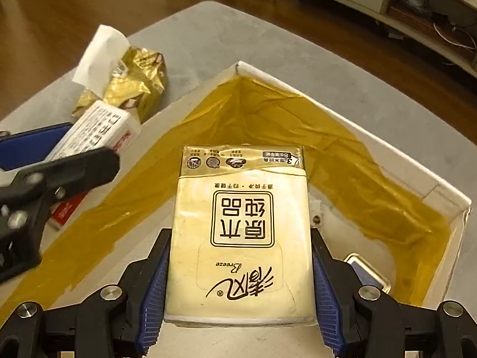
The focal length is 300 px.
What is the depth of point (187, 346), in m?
0.216
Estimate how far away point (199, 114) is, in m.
0.243
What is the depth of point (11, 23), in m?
1.706
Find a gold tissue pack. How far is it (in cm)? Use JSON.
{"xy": [241, 257], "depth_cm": 9.9}
